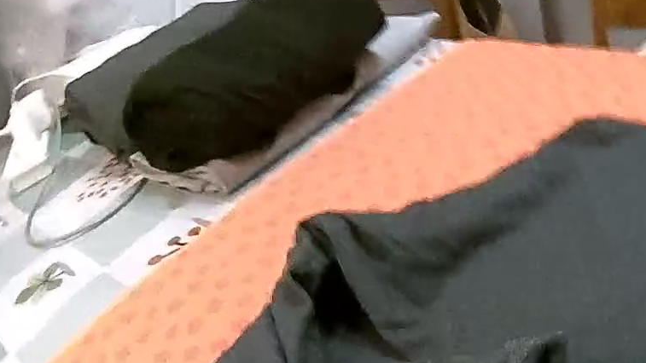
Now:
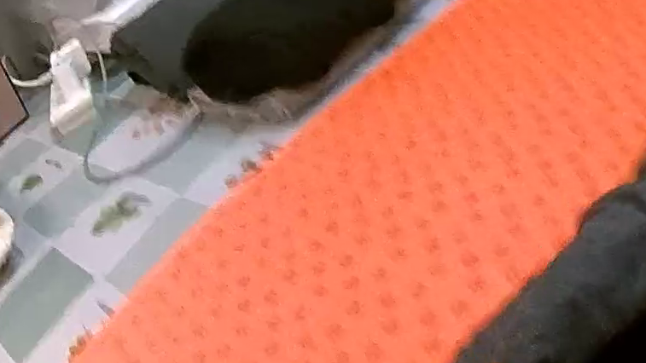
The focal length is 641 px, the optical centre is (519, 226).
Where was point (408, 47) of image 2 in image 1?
[366, 117]
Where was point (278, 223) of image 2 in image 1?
[188, 313]
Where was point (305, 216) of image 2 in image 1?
[217, 307]
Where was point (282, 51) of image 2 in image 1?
[222, 115]
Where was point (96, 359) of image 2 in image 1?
out of view
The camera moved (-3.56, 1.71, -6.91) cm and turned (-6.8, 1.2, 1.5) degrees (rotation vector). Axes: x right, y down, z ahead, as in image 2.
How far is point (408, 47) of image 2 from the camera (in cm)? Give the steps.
Match in image 1: (366, 117)
Lens distortion: too large to triangulate
Estimated depth ≈ 52.7 cm
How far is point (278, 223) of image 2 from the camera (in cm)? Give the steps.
Match in image 1: (188, 313)
Lens distortion: too large to triangulate
Estimated depth ≈ 38.8 cm
